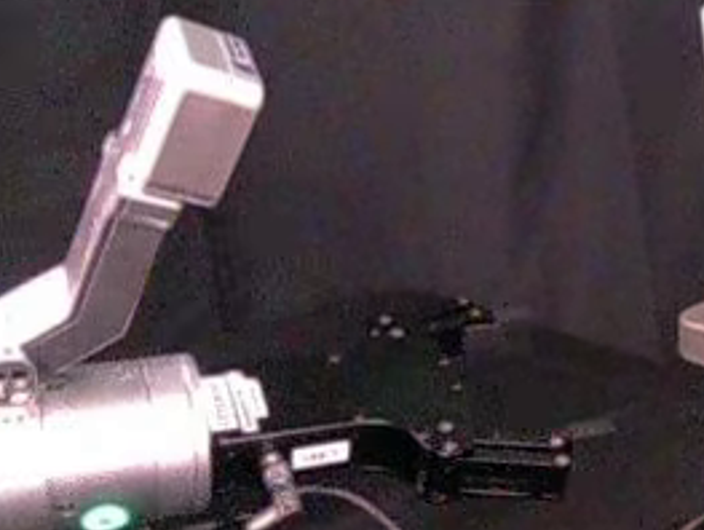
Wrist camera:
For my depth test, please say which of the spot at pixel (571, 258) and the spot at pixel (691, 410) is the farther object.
the spot at pixel (571, 258)
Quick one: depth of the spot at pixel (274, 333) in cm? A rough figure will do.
86 centimetres
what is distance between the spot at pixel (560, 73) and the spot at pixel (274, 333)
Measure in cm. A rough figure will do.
33 centimetres
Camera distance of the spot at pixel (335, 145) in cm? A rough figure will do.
87 centimetres
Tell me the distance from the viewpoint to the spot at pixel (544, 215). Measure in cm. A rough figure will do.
93 centimetres
